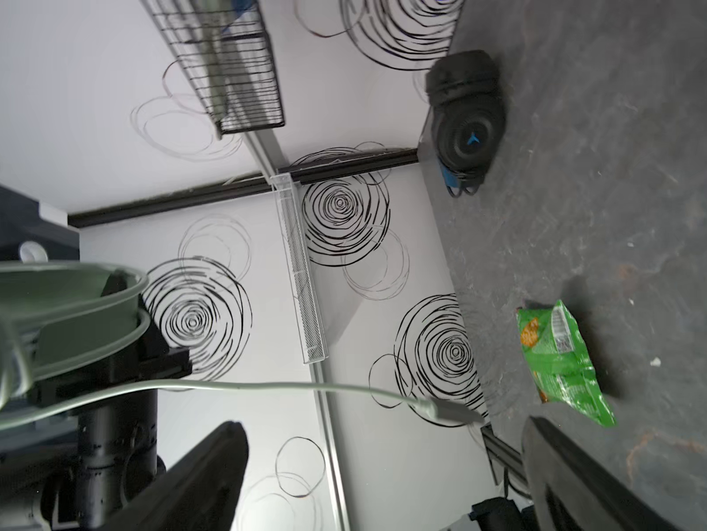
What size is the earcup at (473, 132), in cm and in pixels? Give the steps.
True size ≈ 9.9 cm
Opposite edges: (433, 140), (505, 126)
Size in the image = sqrt((505 - 433)^2 + (140 - 126)^2) = 73 px
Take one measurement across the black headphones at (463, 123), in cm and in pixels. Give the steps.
True size ≈ 9.9 cm
Opposite edges: (431, 128), (504, 117)
Size in the image = sqrt((504 - 431)^2 + (128 - 117)^2) = 74 px
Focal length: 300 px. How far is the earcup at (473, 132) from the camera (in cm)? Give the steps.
Distance = focal length * true size / size in the image = 300 * 9.9 / 73 = 40.7 cm
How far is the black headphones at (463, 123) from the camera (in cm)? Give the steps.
Distance = focal length * true size / size in the image = 300 * 9.9 / 74 = 40.1 cm
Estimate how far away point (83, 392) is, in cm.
24.8
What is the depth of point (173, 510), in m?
0.06
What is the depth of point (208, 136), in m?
0.67
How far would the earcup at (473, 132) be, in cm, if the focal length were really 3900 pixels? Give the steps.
Distance = focal length * true size / size in the image = 3900 * 9.9 / 73 = 528.9 cm
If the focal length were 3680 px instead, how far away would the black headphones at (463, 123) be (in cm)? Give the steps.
Distance = focal length * true size / size in the image = 3680 * 9.9 / 74 = 492.3 cm
